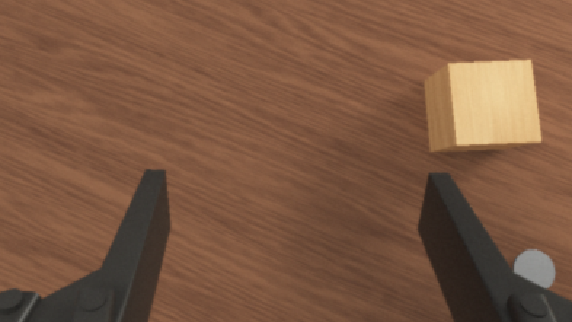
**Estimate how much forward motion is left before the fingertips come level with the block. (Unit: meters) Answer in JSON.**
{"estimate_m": 0.144}

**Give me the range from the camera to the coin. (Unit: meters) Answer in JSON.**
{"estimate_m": 0.312}

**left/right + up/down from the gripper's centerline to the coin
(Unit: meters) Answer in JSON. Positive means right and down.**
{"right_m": 0.162, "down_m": 0.149}

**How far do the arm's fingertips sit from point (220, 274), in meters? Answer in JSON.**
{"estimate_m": 0.203}

